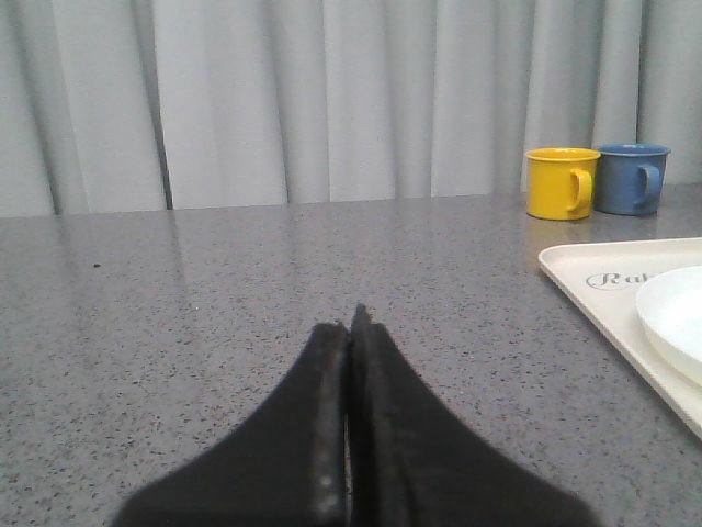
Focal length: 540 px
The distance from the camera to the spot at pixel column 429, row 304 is 15.6in.
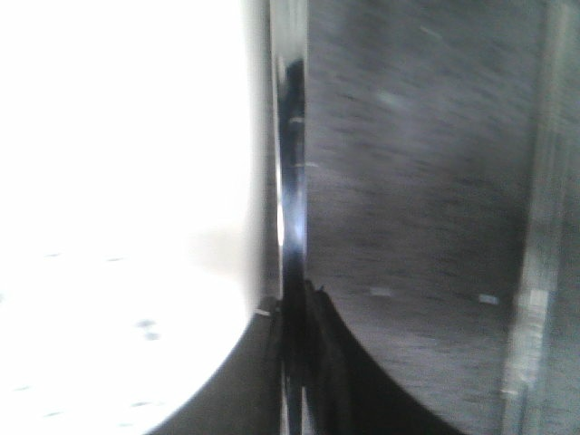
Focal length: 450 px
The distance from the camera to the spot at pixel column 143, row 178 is 6.6in.
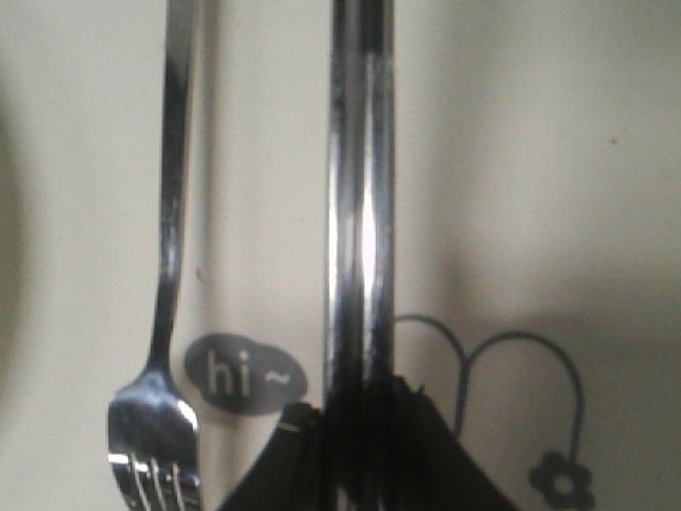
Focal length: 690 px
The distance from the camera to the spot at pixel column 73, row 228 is 7.0in.
